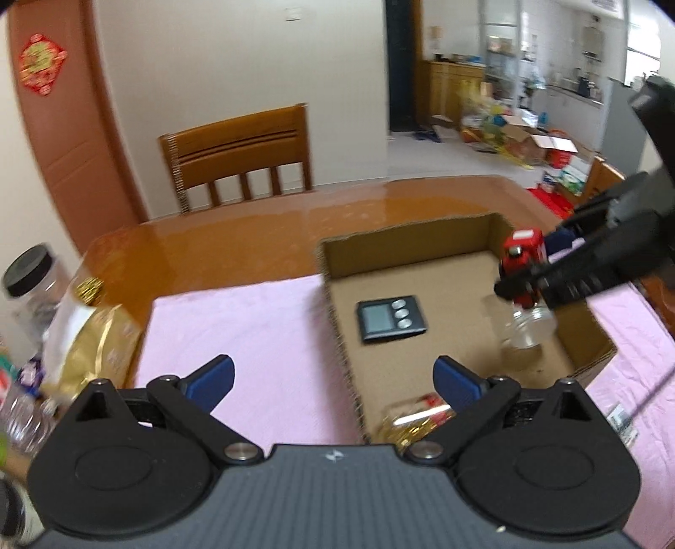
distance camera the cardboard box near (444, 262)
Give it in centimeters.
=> 40.1
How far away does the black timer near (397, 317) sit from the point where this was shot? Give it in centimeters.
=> 32.5
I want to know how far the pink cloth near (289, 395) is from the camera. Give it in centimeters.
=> 29.0
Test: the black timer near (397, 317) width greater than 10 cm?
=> No
